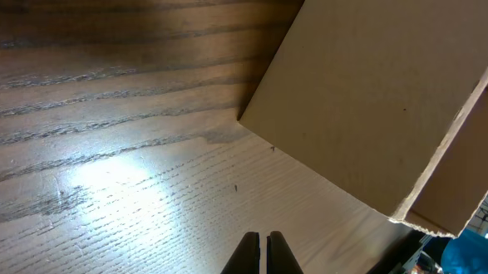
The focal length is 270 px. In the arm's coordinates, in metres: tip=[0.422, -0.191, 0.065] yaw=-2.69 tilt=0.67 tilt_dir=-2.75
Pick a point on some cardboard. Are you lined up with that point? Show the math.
Cardboard: pixel (381, 70)
Where the gripper would land if lowered straight down: (174, 160)
Gap right in the picture ≈ 0.064 m
Gap up in the picture ≈ 0.052 m
Picture right, in the arm's axes = (cos(yaw), sin(yaw)) = (cos(-2.69), sin(-2.69)) = (-0.900, -0.436)
Picture up, in the arm's axes = (-sin(yaw), cos(yaw)) = (0.436, -0.900)
Move = gap right × picture right + gap up × picture up = 0.064 × (-0.900, -0.436) + 0.052 × (0.436, -0.900) = (-0.035, -0.075) m
New position = tip + move = (0.422, -0.191) + (-0.035, -0.075) = (0.387, -0.266) m
Length of the move = √((-0.035)² + (-0.075)²) = 0.083 m
Lined up (within 0.02 m)? 0.083 ≥ 0.02, so no
